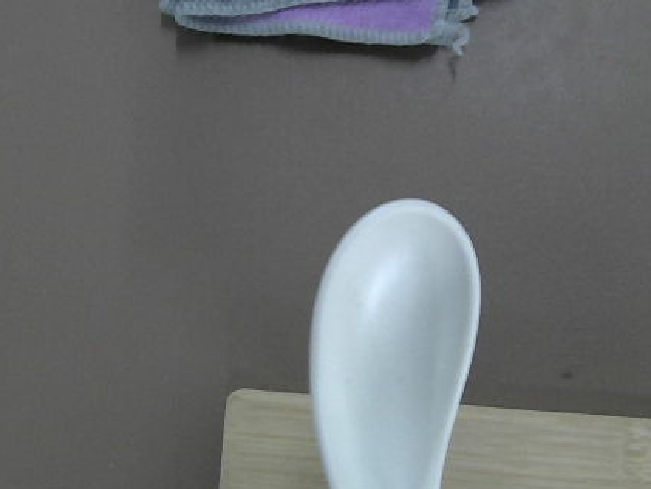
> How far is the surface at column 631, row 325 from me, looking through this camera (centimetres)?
27.5 cm
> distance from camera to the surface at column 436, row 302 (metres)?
0.152 m
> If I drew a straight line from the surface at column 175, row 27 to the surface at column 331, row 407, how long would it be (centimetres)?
22.4 cm
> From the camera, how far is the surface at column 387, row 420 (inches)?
5.7 in
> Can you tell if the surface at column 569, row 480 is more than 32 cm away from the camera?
no
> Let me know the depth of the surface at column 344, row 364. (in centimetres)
14.8 cm
